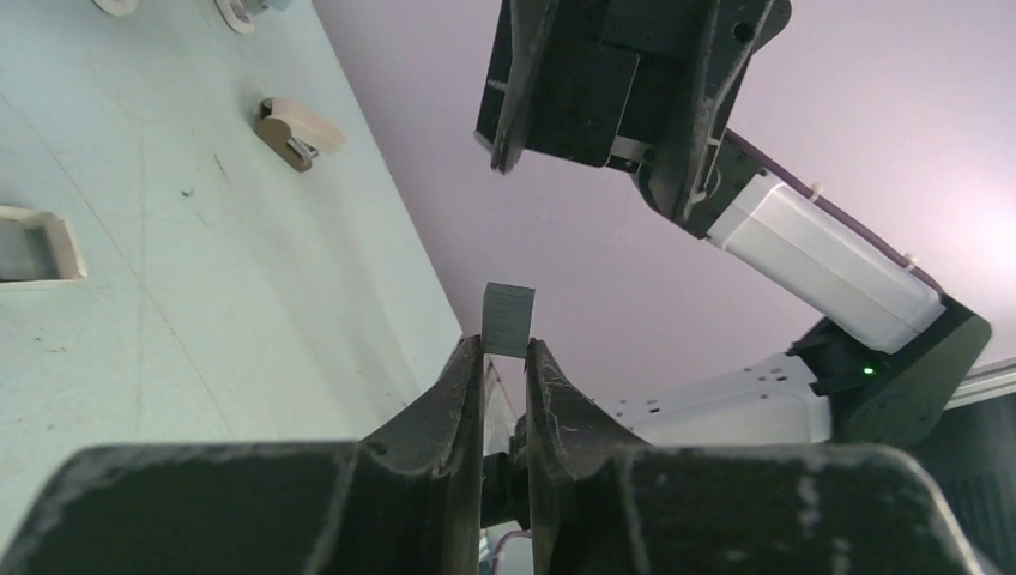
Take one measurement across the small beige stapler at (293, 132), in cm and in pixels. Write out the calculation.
True span: about 4.4 cm
Edges: (276, 153), (311, 113)
Apparent span = sqrt((311 - 276)^2 + (153 - 113)^2) = 53 px
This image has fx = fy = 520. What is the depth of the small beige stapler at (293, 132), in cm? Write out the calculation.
Distance = focal length * true span / apparent span = 520 * 4.4 / 53 = 43.2 cm
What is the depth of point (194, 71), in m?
0.36
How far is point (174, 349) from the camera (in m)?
0.27
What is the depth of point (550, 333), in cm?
77.0
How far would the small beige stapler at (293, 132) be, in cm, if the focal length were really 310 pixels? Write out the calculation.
Distance = focal length * true span / apparent span = 310 * 4.4 / 53 = 25.7 cm
